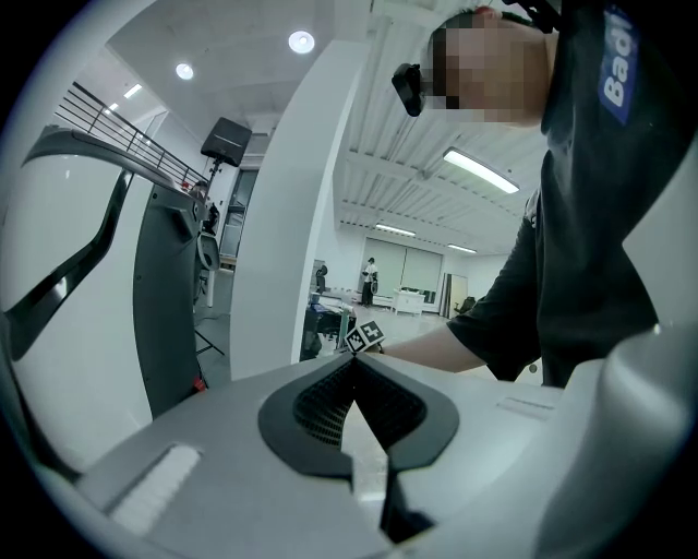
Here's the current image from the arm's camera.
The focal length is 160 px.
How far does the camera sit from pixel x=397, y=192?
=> Around 3.041 m.
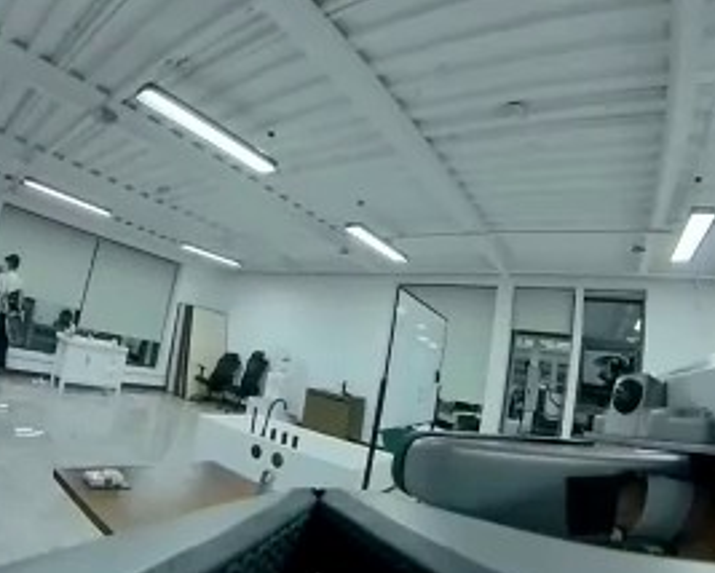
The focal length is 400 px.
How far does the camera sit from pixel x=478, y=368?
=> Around 4.653 m.
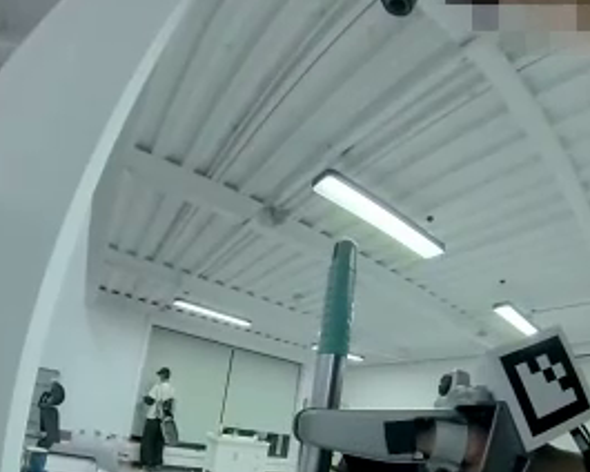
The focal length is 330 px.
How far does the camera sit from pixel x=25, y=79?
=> Around 0.528 m.
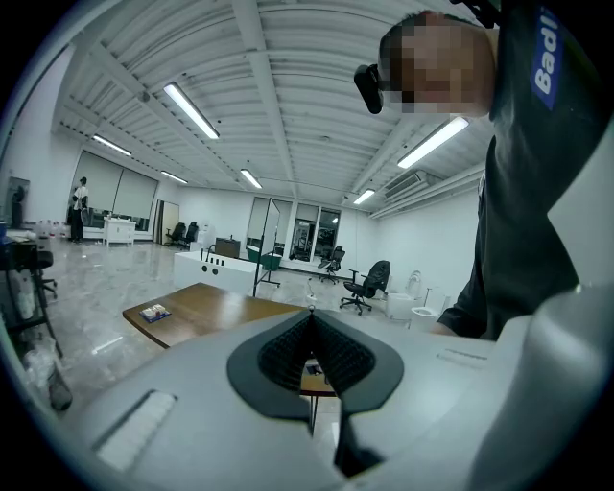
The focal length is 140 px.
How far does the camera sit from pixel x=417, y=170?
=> Around 2.206 m.
